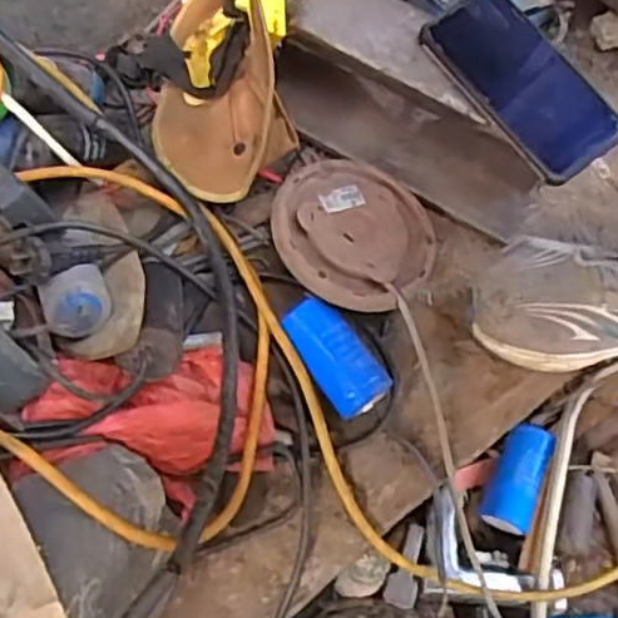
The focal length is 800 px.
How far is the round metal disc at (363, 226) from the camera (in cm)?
68.8
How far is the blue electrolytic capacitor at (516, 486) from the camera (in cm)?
78.6
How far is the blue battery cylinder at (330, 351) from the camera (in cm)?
66.8
